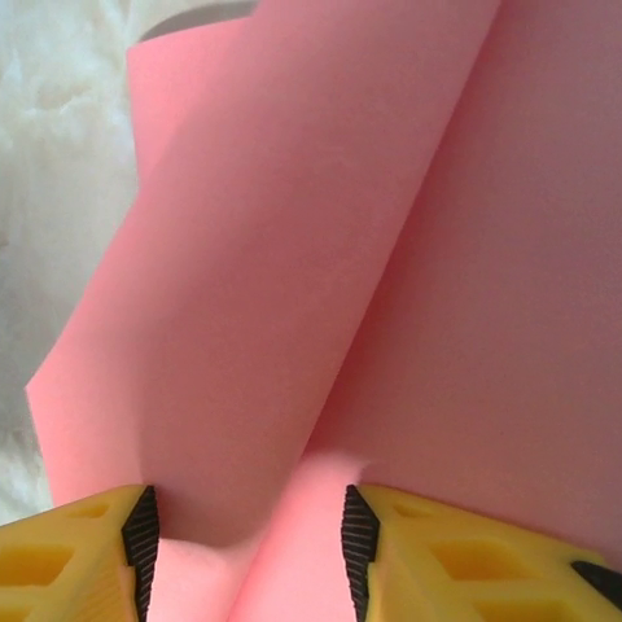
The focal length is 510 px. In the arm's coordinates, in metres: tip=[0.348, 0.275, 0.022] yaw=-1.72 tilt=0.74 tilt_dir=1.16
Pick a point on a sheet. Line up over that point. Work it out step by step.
Sheet: at (380, 259)
Where the gripper would land: (273, 494)
Offset right in the picture ≈ 0.016 m
Offset up in the picture ≈ 0.046 m
Picture right, in the arm's axes = (cos(yaw), sin(yaw)) = (cos(-1.72), sin(-1.72)) = (-0.149, -0.989)
Picture up, in the arm's axes = (-sin(yaw), cos(yaw)) = (0.989, -0.149)
Move = offset right × picture right + offset up × picture up = 0.016 × (-0.149, -0.989) + 0.046 × (0.989, -0.149) = (0.043, -0.023) m
New position = tip + move = (0.348, 0.275) + (0.043, -0.023) = (0.391, 0.252) m
Distance to move = √(0.043² + (-0.023)²) = 0.049 m
Already lined up (within 0.02 m)? 0.049 ≥ 0.02, so no
